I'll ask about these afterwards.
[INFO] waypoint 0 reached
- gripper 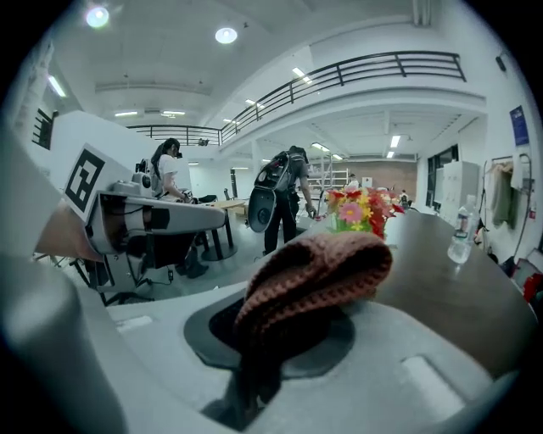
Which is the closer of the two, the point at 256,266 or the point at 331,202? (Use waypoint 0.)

The point at 331,202.

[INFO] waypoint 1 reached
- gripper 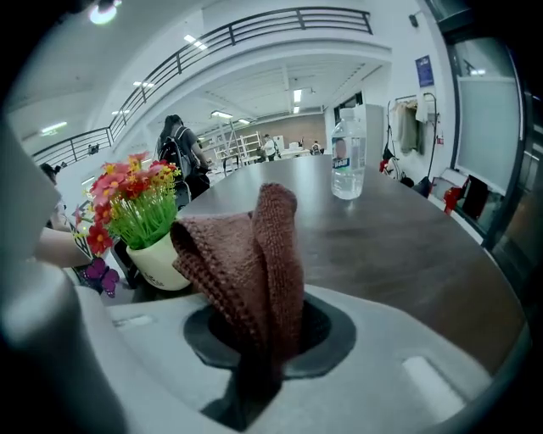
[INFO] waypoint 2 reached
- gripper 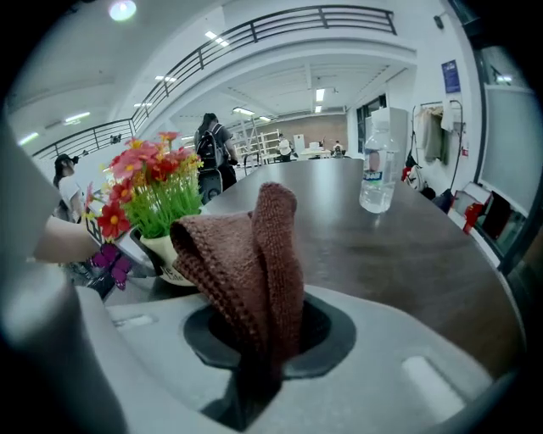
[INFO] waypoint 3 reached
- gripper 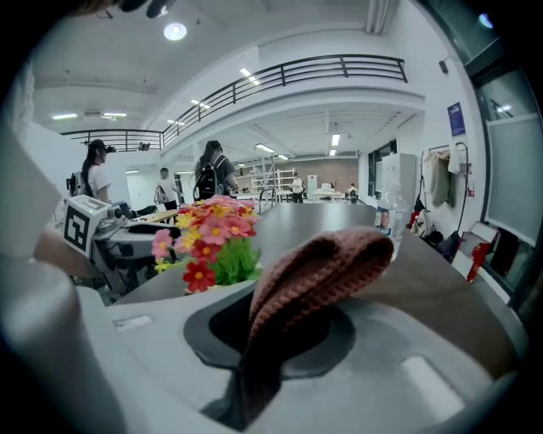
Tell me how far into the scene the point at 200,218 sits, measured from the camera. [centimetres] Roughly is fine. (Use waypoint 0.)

12cm.

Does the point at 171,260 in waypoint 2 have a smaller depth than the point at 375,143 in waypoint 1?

Yes.

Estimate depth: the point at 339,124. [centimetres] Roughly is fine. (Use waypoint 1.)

21cm.

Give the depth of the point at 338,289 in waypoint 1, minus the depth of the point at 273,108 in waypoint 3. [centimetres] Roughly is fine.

-194cm.

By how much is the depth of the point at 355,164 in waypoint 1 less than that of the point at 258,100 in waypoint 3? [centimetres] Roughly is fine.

179cm.

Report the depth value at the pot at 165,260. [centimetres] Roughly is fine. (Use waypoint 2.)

12cm.

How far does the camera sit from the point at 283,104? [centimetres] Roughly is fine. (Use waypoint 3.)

197cm.

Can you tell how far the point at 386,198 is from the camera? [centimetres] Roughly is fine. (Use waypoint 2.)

23cm.

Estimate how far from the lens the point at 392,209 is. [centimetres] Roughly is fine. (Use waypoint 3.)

22cm.

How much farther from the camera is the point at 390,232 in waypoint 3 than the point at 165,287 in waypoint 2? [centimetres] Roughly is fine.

6cm.

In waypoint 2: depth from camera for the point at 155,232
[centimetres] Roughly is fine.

12cm.

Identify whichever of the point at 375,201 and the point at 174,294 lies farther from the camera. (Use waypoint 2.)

The point at 375,201.

